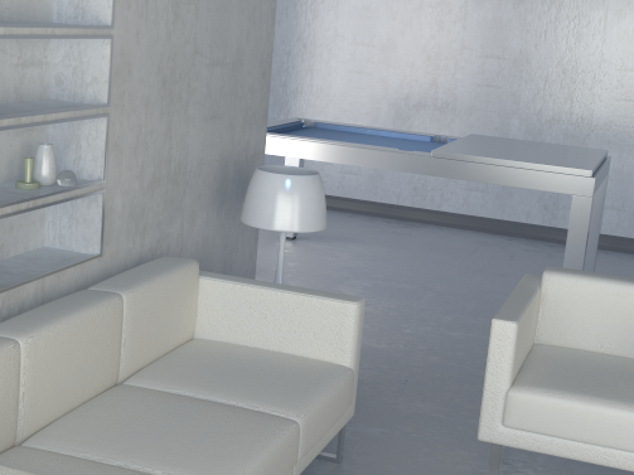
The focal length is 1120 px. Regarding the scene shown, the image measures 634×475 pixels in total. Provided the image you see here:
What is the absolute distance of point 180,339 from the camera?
3902mm

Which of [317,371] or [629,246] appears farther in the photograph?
[629,246]

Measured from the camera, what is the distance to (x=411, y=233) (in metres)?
8.20

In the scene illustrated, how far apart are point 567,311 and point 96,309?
6.18ft

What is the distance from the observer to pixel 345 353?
3865 mm

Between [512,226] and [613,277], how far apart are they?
420 cm

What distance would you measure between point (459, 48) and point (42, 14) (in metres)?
5.18

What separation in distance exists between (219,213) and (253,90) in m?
0.58

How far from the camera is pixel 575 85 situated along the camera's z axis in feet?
26.6

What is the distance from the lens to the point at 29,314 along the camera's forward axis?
3.14 metres

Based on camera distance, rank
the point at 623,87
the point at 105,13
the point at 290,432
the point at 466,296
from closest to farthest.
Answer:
the point at 290,432, the point at 105,13, the point at 466,296, the point at 623,87

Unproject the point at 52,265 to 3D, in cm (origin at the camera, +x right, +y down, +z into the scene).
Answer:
(-85, 9, 357)

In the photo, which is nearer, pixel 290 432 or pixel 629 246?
pixel 290 432

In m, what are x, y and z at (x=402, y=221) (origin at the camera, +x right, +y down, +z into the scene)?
(0.66, -0.13, 8.66)

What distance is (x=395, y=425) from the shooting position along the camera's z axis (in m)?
4.36

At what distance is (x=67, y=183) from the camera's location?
11.7ft

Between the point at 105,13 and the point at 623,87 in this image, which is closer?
the point at 105,13

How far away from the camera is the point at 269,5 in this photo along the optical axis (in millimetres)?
4892

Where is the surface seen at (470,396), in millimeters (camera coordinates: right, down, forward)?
(657, 679, 4779)

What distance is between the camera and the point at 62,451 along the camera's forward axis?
2.95 meters

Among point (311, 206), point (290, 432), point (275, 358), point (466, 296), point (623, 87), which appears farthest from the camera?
point (623, 87)

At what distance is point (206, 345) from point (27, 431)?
3.23ft

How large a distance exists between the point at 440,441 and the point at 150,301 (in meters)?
1.31
